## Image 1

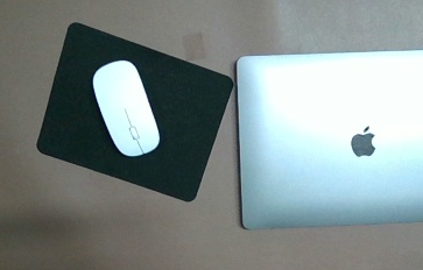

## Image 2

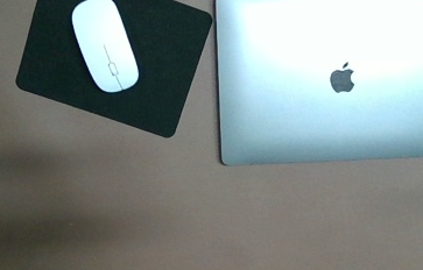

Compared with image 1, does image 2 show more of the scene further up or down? Down.
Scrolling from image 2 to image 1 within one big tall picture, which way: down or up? Up.
